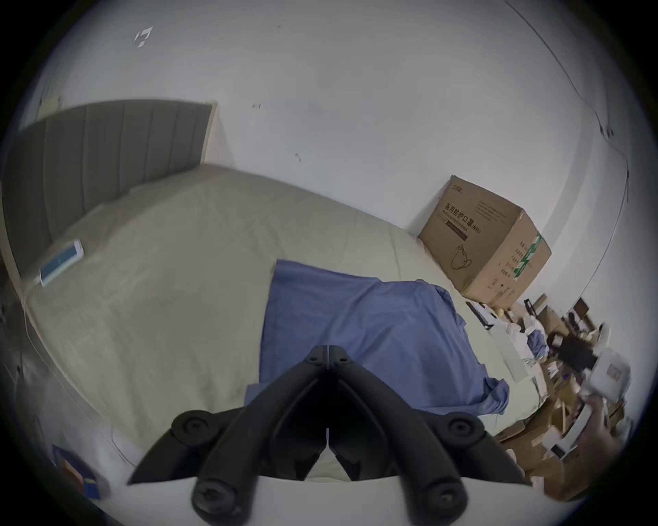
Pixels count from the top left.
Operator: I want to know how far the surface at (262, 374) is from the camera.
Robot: 25 centimeters
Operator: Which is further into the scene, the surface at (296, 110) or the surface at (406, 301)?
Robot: the surface at (296, 110)
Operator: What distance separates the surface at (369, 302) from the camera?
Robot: 46 centimeters
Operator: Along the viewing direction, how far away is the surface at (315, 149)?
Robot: 97 centimeters
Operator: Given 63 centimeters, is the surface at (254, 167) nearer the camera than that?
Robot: no
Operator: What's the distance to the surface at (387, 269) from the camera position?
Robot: 66 centimeters
